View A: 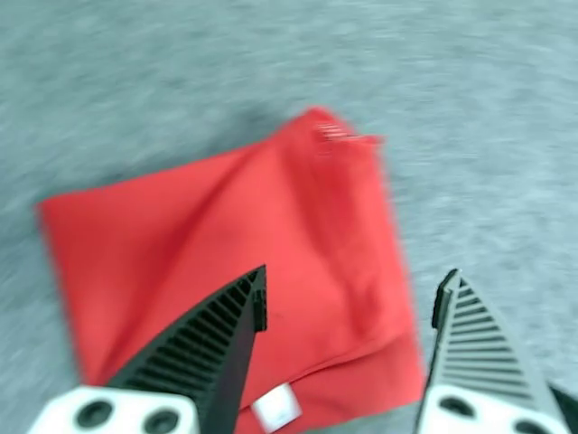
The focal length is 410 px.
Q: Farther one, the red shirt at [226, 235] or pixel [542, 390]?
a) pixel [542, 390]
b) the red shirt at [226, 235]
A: b
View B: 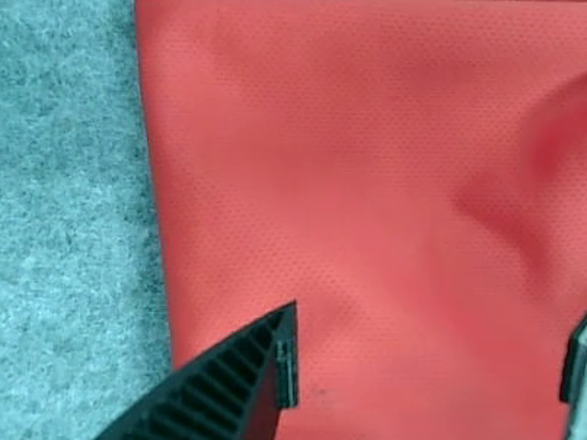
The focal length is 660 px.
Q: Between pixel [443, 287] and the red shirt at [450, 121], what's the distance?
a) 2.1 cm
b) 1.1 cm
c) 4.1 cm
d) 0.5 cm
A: c
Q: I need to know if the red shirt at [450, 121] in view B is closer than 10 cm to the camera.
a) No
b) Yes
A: a
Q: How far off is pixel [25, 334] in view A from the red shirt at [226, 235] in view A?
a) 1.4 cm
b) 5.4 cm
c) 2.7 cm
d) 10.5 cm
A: d
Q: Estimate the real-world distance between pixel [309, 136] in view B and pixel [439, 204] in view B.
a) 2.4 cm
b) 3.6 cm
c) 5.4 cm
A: b
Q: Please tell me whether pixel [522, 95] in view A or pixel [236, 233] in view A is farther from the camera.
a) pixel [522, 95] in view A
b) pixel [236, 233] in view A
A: a
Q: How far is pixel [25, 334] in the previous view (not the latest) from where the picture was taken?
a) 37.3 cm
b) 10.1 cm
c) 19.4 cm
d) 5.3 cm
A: c
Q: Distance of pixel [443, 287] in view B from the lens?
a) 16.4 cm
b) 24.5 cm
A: a
